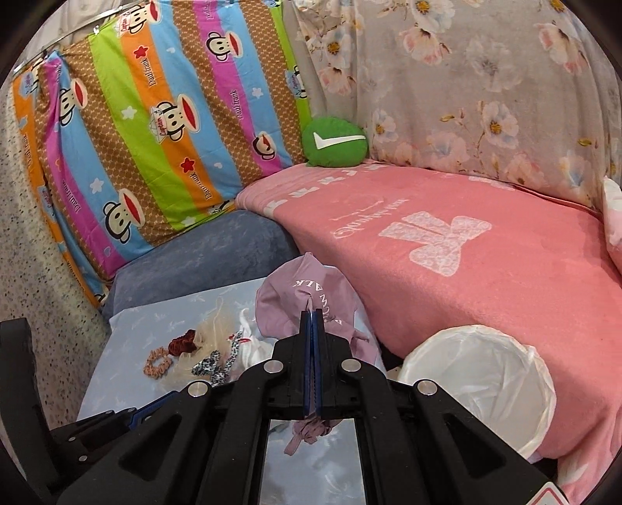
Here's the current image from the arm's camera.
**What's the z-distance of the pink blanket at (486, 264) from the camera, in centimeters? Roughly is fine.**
Its depth is about 39 cm.

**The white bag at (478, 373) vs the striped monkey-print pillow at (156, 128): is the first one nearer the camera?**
Yes.

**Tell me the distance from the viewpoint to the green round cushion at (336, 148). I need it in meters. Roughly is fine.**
It's 1.15 m away.

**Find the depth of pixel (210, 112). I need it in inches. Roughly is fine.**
Roughly 32 in from the viewpoint.

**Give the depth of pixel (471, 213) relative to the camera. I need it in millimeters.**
The depth is 558 mm.

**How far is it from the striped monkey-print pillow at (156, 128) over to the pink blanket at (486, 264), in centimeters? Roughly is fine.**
About 116 cm.

